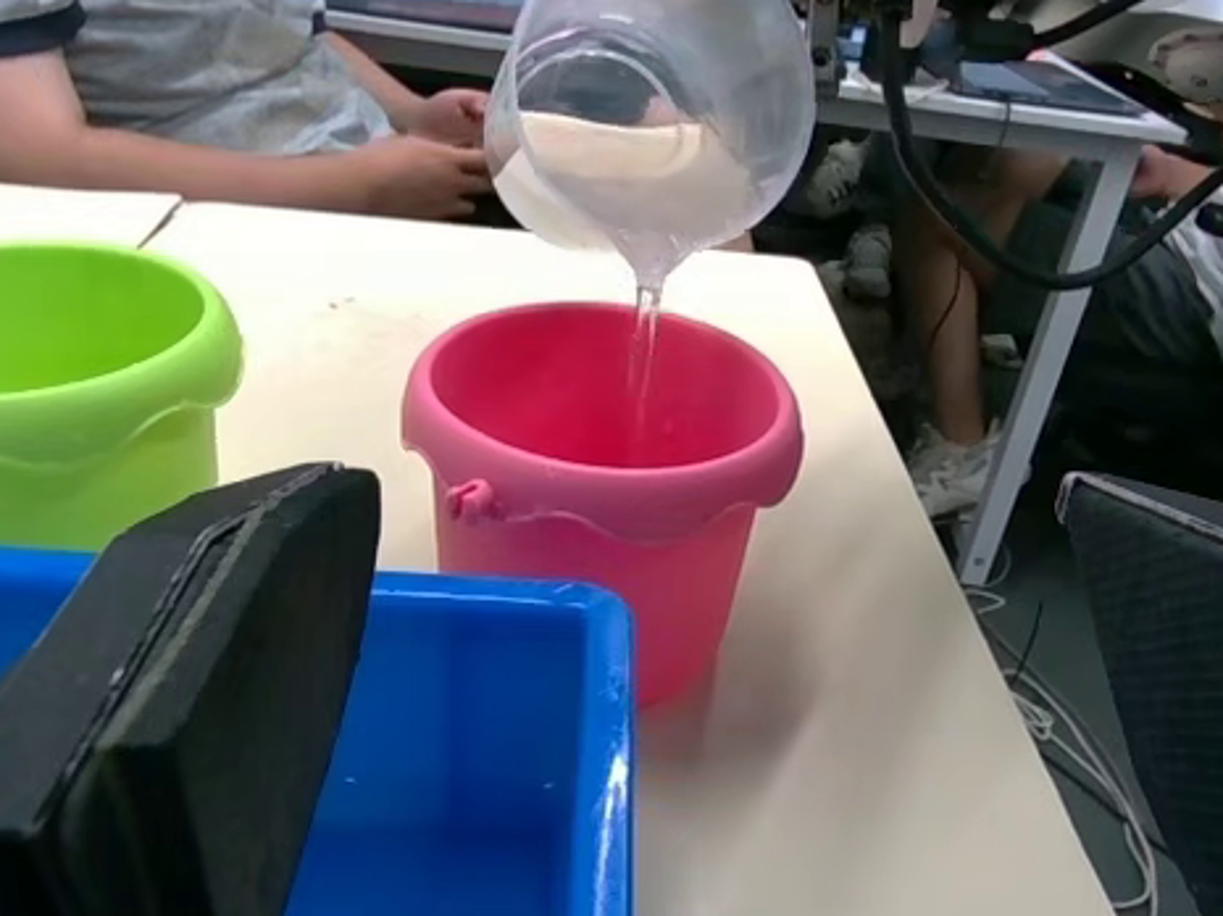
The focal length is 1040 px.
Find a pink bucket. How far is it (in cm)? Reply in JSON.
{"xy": [519, 401], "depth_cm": 35.1}
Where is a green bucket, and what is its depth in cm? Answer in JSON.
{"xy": [98, 419], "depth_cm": 27.1}
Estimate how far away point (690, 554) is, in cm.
28.8
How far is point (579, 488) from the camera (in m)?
0.266
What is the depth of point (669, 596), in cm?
29.6
